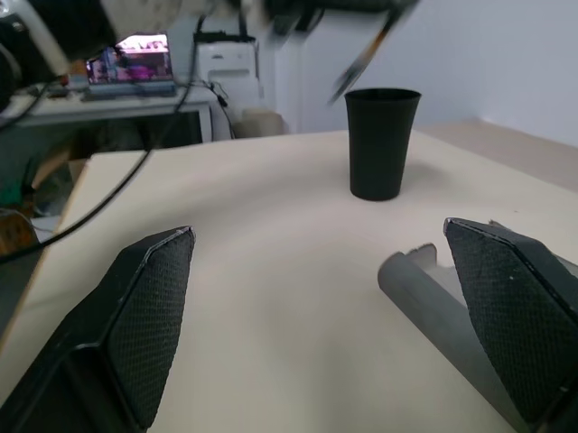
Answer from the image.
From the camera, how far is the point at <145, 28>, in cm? roughly 25.9 centimetres
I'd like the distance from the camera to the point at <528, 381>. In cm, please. roughly 6.7 centimetres
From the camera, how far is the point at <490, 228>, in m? roughly 0.085 metres
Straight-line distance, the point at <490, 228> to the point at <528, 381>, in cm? roughly 3.4 centimetres
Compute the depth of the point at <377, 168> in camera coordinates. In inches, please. roughly 15.3 inches
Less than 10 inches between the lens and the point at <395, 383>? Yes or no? yes
